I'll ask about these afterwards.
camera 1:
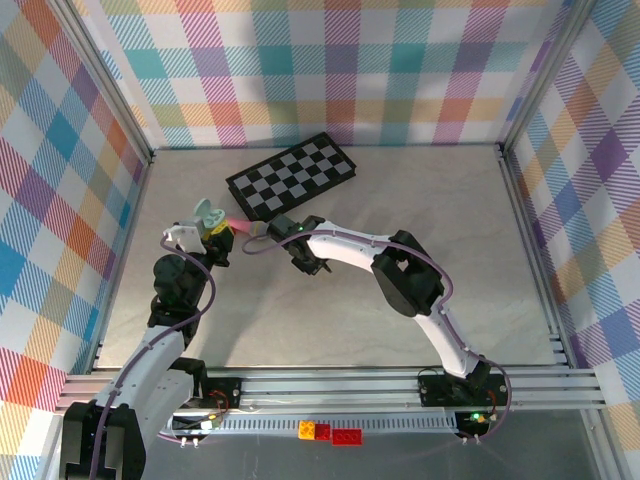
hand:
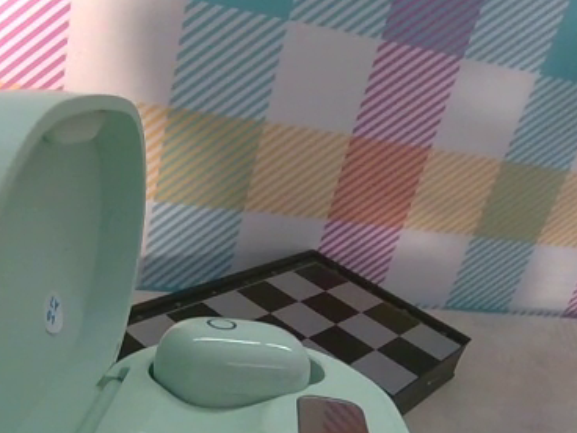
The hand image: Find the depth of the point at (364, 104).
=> approximately 23.2 in
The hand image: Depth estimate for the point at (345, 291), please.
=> approximately 22.5 in
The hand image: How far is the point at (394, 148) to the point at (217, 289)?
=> approximately 9.1 in
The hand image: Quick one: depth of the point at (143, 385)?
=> approximately 3.0 in
